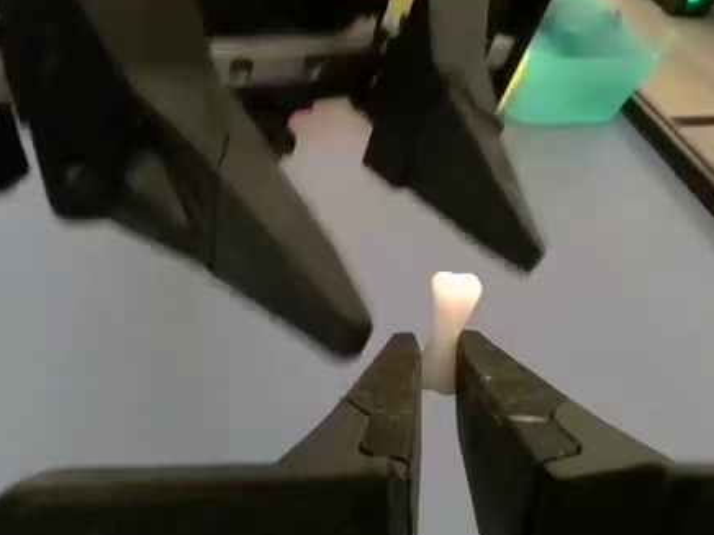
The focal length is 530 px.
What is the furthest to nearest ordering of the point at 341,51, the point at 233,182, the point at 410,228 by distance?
the point at 410,228, the point at 341,51, the point at 233,182

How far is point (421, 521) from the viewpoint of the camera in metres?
0.247

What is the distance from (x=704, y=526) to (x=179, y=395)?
272 millimetres

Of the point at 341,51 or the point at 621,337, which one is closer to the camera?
the point at 341,51

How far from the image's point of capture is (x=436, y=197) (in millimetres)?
143

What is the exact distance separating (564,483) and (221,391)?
247mm

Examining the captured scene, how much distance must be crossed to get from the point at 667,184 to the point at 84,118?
18.25 inches

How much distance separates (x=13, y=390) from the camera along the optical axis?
27.0cm

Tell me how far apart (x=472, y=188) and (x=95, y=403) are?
22.7 centimetres

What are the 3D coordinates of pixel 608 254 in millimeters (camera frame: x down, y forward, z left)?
(-10, 379, -183)

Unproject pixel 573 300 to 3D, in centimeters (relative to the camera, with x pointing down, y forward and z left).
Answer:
(2.2, 34.7, -14.4)

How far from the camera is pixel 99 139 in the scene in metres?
0.104

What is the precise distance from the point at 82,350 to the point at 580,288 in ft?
0.999

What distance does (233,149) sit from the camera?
0.098 m

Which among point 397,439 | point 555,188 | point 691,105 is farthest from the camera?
point 691,105

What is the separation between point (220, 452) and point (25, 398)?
0.329 feet

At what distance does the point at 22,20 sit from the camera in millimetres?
91

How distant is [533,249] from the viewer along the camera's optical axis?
11.8cm

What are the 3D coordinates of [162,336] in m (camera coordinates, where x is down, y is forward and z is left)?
(0.038, 0.298, 0.106)

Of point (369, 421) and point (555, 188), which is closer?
point (369, 421)

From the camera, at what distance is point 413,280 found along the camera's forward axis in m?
0.343

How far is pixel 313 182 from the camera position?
396 mm

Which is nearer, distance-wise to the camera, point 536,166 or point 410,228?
point 410,228
